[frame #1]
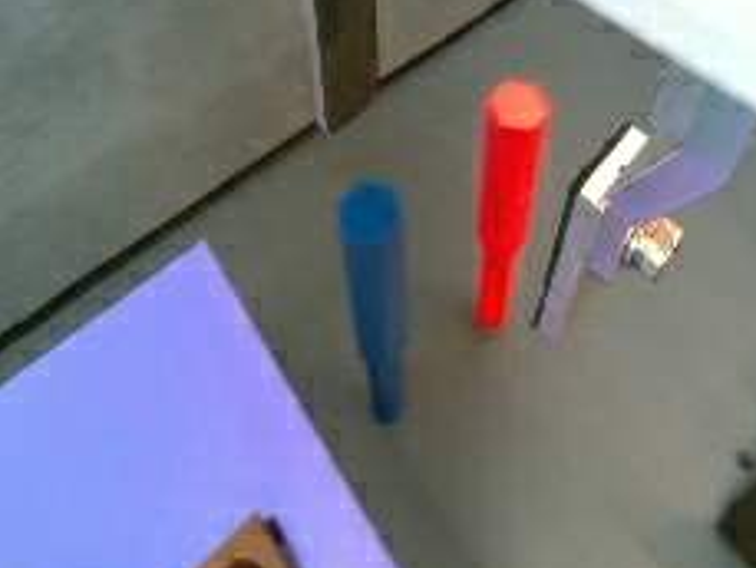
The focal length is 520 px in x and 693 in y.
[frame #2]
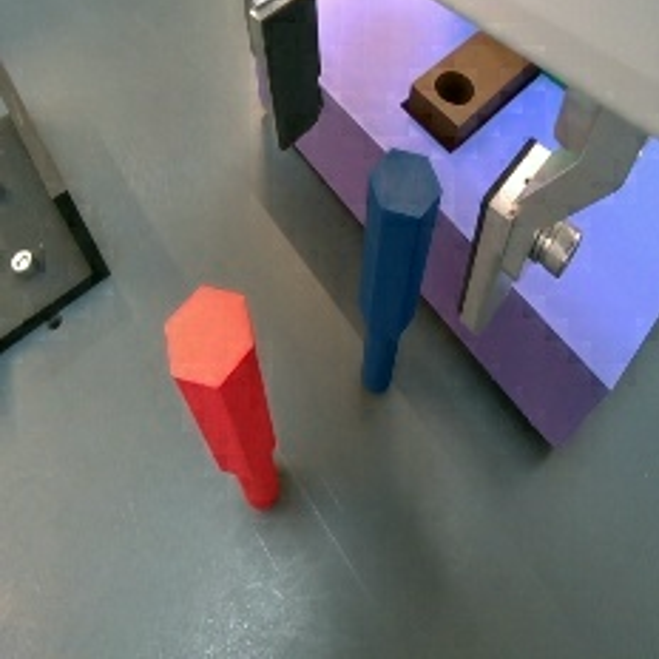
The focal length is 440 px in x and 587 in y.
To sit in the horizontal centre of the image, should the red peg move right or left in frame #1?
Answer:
left
